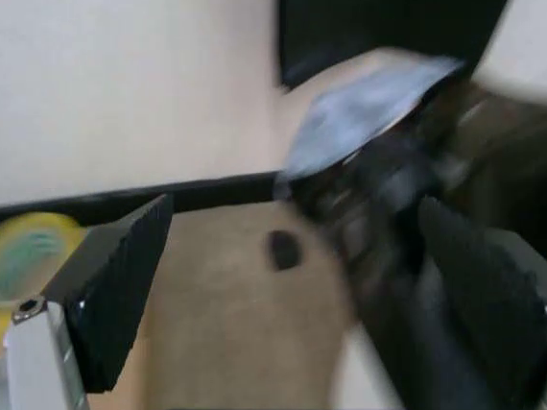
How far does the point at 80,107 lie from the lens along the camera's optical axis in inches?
16.17

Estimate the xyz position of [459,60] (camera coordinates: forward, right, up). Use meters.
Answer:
(0.428, 0.256, 0.149)

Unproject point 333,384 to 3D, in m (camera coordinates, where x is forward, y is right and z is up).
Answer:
(0.410, 0.080, -0.178)

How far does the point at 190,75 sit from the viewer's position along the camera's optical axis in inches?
16.33

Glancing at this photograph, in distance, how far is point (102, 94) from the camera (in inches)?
16.03

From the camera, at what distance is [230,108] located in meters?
0.46

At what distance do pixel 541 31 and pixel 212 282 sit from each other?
577 millimetres

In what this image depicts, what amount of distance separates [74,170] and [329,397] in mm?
442

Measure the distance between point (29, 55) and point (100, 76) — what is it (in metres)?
0.08

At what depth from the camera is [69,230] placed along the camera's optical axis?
409 mm

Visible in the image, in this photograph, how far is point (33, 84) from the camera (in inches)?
15.08

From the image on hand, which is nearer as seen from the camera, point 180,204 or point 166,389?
point 166,389

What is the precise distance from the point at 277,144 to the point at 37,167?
361 millimetres

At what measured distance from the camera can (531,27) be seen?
46.5 centimetres

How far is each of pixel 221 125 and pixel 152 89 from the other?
103 mm

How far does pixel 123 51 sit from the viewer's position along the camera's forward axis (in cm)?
38.1

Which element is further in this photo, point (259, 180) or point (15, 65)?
point (259, 180)

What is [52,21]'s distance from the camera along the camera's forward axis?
0.35 meters

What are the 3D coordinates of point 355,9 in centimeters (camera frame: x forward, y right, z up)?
(36.8, 9.8, 17.4)

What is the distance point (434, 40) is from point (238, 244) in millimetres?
362
